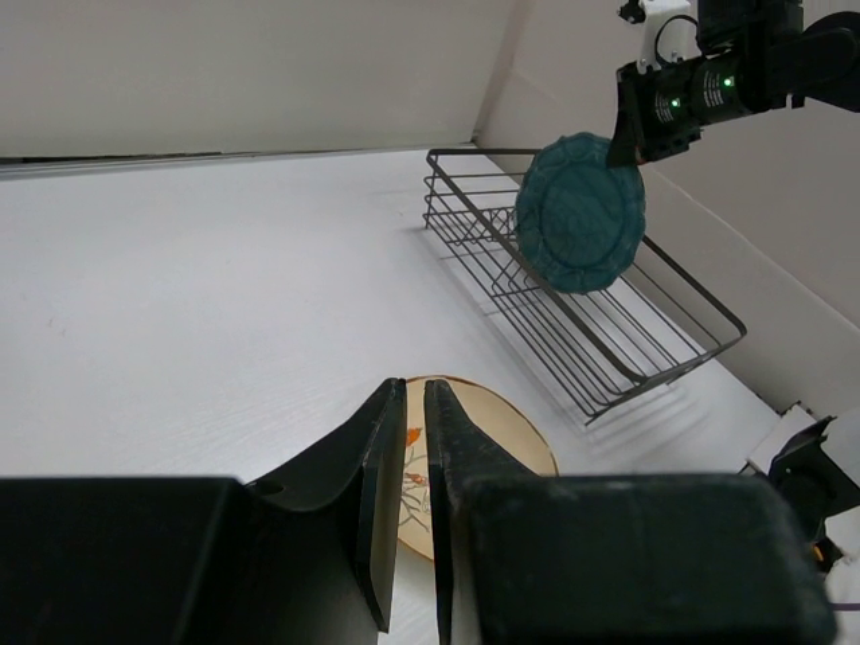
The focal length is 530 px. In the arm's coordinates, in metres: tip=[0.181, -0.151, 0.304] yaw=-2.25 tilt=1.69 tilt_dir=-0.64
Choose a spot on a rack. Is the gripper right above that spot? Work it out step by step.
Rack: at (605, 350)
Spot straight below the gripper: below the picture
Gap right in the picture ≈ 0.252 m
Gap up in the picture ≈ 0.268 m
Picture right, in the arm's axes = (cos(yaw), sin(yaw)) = (cos(-2.25), sin(-2.25)) = (-0.628, -0.778)
Picture up, in the arm's axes = (-sin(yaw), cos(yaw)) = (0.778, -0.628)
Move = gap right · picture right + gap up · picture up = 0.252 · (-0.628, -0.778) + 0.268 · (0.778, -0.628) = (0.050, -0.364) m
Goal = tip + move = (0.181, -0.151) + (0.050, -0.364) = (0.231, -0.515) m
Length of the move = √(0.050² + (-0.364)²) = 0.367 m
Lined up (within 0.02 m)? 0.367 ≥ 0.02, so no
